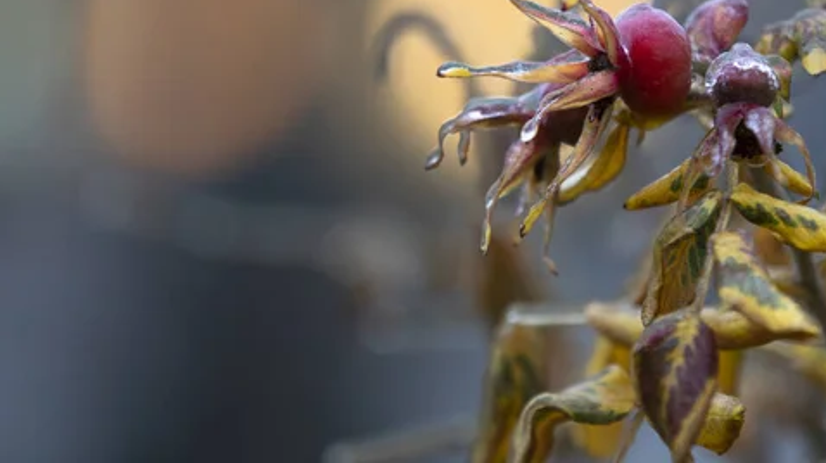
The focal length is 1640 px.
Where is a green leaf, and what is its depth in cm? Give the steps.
Location: (679, 258)
Opposite edges: (648, 323), (712, 190)
Size in pixels = sqrt((712 - 648)^2 + (323 - 190)^2) = 148 px
Physical size ≈ 2.0 cm
Depth = focal length * physical size / size in pixels = 1640 * 2.0 / 148 = 22.2 cm
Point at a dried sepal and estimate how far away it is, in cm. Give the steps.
Location: (524, 69)
Opposite edges: (436, 73), (588, 68)
Size in pixels = sqrt((588 - 436)^2 + (73 - 68)^2) = 152 px
Physical size ≈ 2.1 cm
Depth = focal length * physical size / size in pixels = 1640 * 2.1 / 152 = 22.7 cm
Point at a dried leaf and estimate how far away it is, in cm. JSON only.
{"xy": [800, 223], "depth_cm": 22.2}
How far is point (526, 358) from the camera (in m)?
0.305
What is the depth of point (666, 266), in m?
0.225
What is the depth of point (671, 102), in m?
0.228
